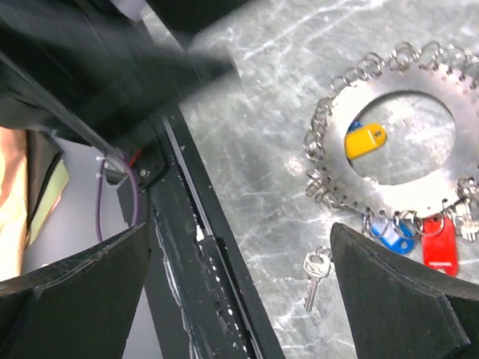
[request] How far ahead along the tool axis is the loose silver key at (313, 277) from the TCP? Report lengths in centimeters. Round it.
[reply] Approx. 4cm.
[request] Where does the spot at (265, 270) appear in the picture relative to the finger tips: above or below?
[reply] Below.
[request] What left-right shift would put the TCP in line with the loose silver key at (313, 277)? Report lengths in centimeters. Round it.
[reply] 6cm right.
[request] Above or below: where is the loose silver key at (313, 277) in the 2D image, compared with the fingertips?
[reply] Below.
